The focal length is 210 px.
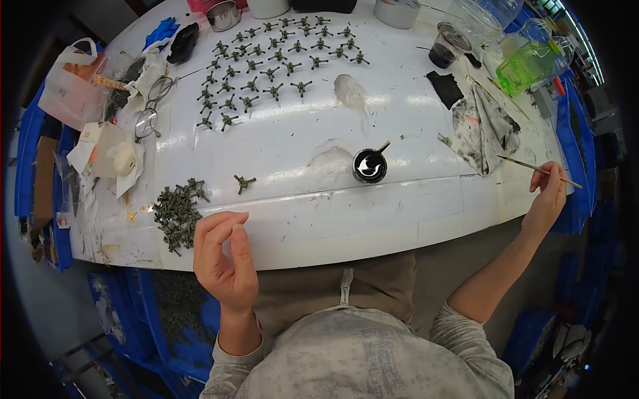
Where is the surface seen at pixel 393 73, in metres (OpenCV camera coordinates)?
(0.113, -0.198, 0.252)

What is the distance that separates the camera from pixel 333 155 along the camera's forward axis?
0.244m

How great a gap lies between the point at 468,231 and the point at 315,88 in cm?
30.1

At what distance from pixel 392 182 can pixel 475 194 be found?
0.145m

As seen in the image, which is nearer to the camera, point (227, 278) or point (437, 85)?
point (227, 278)

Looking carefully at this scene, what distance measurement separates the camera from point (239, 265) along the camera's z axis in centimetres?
17.3

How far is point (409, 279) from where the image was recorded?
16.69 inches

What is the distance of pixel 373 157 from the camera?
0.212m

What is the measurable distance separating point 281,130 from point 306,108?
1.74 inches

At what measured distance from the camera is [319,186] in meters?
0.242

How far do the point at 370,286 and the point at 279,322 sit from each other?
0.660ft

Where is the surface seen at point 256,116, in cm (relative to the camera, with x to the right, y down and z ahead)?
(-8.4, -11.4, 24.7)

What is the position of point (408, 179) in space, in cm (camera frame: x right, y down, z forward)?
(11.4, -3.0, 24.5)

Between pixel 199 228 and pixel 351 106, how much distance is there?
230mm

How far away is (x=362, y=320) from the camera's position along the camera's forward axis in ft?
0.865

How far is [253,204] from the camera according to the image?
24.1cm

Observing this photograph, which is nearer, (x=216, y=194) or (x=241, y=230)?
(x=241, y=230)

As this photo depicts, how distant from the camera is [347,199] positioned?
9.57 inches

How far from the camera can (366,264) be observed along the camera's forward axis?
0.406m

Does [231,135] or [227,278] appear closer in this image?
[227,278]

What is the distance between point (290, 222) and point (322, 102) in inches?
6.30
